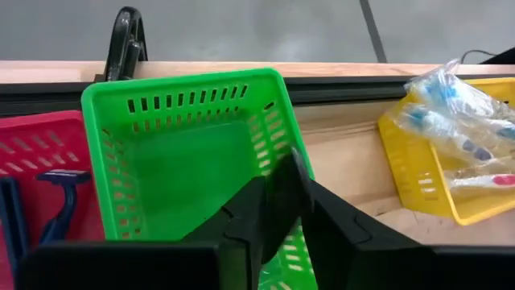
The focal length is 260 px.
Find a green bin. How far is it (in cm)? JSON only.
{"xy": [197, 153], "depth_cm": 19.4}
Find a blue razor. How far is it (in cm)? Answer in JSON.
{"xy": [68, 203], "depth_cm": 15.4}
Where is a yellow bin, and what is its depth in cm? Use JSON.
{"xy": [414, 175], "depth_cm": 22.3}
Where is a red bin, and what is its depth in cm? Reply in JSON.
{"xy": [40, 169], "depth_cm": 15.3}
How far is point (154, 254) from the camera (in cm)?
3.4
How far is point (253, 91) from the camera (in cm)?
18.1
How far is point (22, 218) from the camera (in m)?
0.147
